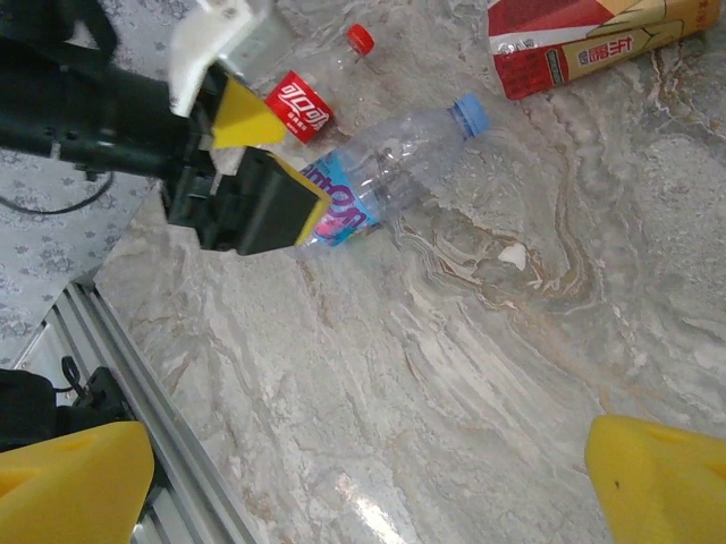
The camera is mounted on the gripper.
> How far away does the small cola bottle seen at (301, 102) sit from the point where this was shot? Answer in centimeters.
44.1 centimeters
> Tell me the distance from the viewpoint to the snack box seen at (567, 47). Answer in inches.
12.1 inches
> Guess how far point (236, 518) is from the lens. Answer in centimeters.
36.6 centimeters
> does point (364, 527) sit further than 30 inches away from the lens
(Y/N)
N
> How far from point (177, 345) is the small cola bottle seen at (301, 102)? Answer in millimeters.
291 millimeters
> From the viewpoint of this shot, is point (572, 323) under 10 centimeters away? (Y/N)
N
